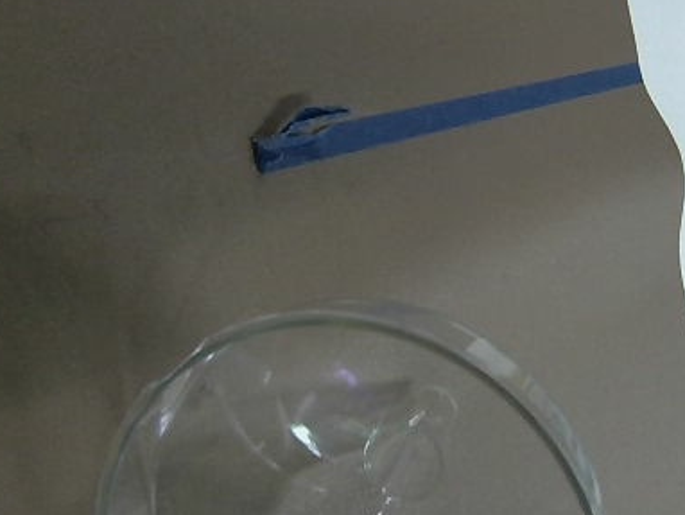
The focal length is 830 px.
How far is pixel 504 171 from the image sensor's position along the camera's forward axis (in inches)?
12.14

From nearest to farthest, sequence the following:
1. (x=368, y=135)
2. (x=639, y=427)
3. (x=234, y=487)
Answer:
1. (x=234, y=487)
2. (x=368, y=135)
3. (x=639, y=427)

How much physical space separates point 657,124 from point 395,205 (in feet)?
0.575

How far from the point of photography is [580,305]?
13.15 inches

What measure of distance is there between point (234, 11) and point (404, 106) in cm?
6.8

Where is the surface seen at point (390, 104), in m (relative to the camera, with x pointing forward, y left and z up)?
(0.273, -0.016, 0.050)

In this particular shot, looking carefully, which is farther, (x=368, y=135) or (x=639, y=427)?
(x=639, y=427)

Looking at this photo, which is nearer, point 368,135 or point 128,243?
point 128,243

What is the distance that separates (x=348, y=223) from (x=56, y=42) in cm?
9.8

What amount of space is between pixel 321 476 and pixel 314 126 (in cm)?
10.2

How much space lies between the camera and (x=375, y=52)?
10.64 inches

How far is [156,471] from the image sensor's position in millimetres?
217

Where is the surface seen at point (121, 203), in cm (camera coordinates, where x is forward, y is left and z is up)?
(21.4, 5.5, 1.4)

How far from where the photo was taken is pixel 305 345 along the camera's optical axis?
0.803 ft

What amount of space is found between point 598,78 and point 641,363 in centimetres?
12.7

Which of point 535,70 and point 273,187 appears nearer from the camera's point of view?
point 273,187

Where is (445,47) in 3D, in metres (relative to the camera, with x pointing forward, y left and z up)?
(0.291, -0.037, 0.075)

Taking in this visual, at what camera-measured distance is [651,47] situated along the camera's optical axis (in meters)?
0.588

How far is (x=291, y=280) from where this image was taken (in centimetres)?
24.5

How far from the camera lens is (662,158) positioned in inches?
14.96

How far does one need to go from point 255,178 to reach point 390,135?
55mm

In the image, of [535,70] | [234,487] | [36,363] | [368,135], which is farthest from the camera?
[535,70]

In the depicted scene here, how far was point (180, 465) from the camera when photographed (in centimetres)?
22.0
